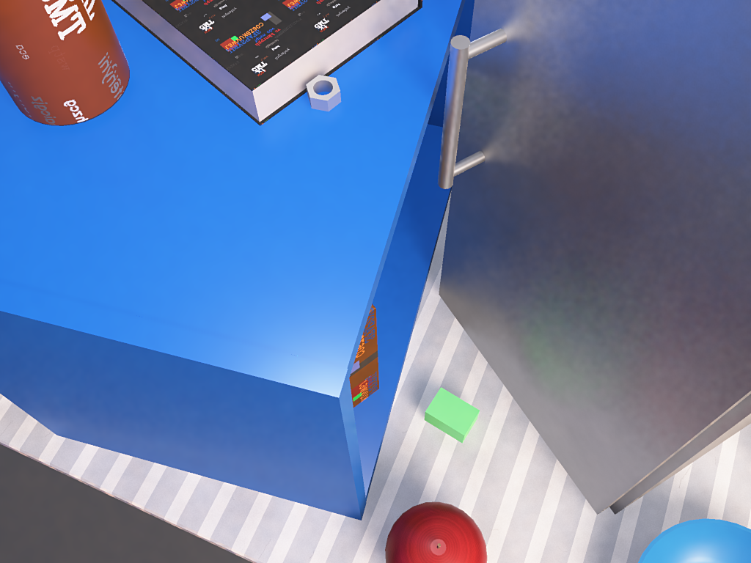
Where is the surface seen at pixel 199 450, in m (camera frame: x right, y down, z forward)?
(-0.138, 0.133, 0.584)

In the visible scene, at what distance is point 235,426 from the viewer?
484 mm

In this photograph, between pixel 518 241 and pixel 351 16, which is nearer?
pixel 351 16

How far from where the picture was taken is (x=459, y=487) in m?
0.673

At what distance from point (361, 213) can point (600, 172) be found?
134 millimetres

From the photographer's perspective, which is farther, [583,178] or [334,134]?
[334,134]

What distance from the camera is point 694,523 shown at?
619 millimetres

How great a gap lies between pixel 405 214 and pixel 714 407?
17.23 inches

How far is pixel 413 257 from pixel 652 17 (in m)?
0.470

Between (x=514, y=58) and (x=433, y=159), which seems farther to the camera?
(x=433, y=159)

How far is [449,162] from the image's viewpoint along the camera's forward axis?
49.6cm

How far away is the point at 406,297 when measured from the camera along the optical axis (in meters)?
0.748

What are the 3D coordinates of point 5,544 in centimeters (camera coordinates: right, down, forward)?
(-63.7, 45.2, 127.6)

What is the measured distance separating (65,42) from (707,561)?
628mm

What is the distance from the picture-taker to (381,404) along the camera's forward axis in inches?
27.38

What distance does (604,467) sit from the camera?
0.591 m

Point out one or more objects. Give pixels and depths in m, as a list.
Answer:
- nut (321, 86): 0.469 m

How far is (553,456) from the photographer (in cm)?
68.5
